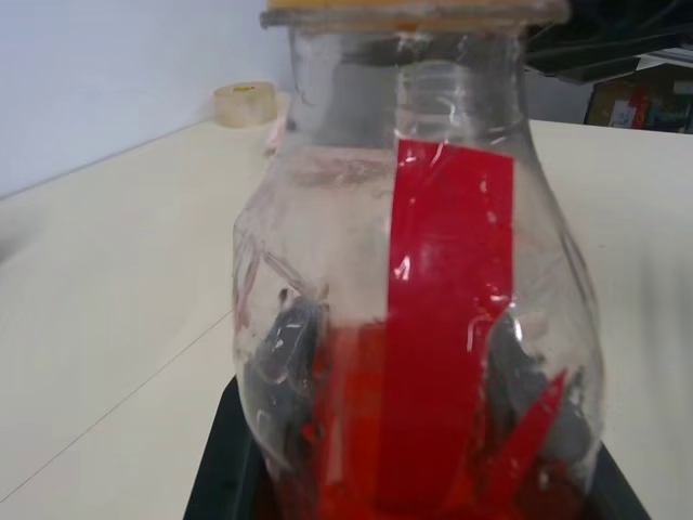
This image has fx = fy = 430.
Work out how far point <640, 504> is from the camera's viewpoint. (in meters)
0.063 m

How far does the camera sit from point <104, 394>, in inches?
10.3 in

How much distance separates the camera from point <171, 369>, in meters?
0.274 m

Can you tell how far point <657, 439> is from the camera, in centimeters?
21.1 cm

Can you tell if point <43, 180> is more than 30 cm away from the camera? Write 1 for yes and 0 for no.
1

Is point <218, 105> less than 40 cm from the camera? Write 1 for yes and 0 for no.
0

